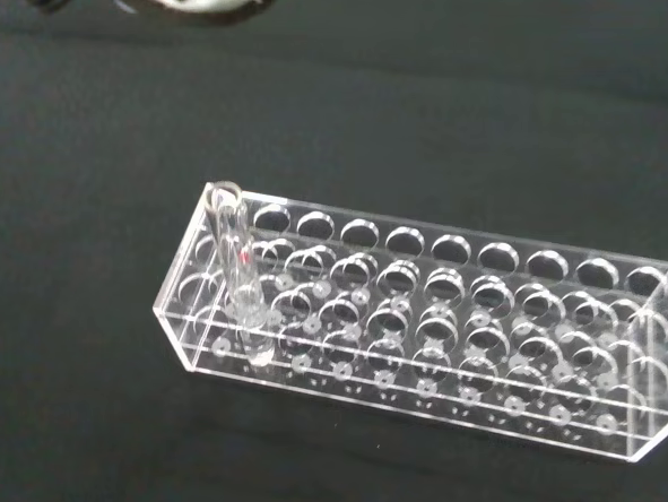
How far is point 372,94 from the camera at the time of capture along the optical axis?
514mm

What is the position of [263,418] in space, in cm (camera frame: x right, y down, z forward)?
(-3.8, 9.2, 38.1)

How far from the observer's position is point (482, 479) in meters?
0.359

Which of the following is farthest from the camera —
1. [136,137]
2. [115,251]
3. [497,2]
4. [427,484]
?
[497,2]

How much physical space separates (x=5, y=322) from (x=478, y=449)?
0.934 feet

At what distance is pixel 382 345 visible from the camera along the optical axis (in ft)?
1.239

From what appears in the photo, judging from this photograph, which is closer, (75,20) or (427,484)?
(427,484)

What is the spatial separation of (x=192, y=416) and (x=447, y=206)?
0.207m

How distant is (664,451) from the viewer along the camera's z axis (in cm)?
36.4

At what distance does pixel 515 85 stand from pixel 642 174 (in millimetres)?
113

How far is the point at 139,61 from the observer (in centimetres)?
54.1

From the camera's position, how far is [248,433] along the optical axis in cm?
37.7

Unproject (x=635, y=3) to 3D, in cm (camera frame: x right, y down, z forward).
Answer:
(24.4, -20.0, 55.9)

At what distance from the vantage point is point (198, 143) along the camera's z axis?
1.620 feet

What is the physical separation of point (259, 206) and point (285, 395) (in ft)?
0.351

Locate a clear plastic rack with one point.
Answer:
(434, 328)

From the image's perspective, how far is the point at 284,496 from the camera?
14.09 inches

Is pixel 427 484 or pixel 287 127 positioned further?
pixel 287 127
